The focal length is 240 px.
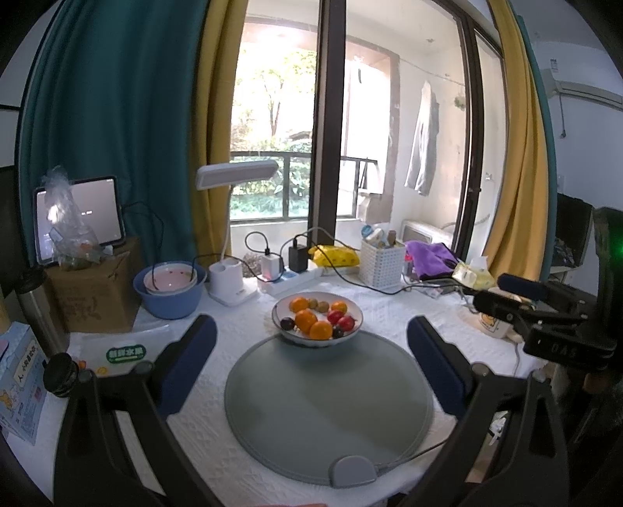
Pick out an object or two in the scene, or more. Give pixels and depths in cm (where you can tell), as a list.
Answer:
- round grey mat (327,406): 28.4 cm
- pink bowl (169,287)
- white bowl (352,326): 42.8 cm
- cardboard box (94,293)

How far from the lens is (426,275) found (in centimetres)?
62.3

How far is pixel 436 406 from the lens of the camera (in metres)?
0.269

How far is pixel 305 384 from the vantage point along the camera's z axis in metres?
0.321

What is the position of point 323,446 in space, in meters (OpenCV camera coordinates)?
(0.017, 0.237, 0.222)

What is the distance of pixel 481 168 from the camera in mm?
953

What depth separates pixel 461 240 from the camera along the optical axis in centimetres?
107.7

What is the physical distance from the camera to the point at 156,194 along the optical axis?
1.581 ft

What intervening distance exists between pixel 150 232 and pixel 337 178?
0.549 meters

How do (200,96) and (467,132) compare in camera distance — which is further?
(467,132)

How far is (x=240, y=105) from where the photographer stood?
638 mm

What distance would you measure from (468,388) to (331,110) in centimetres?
71.2

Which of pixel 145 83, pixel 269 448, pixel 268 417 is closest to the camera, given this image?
pixel 269 448

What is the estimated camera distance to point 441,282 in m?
0.603

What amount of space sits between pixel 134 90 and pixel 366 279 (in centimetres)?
77.1

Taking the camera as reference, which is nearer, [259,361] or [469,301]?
[259,361]

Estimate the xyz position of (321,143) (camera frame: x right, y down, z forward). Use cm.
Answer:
(3.3, -31.5, 64.1)

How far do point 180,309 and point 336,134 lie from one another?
0.608m
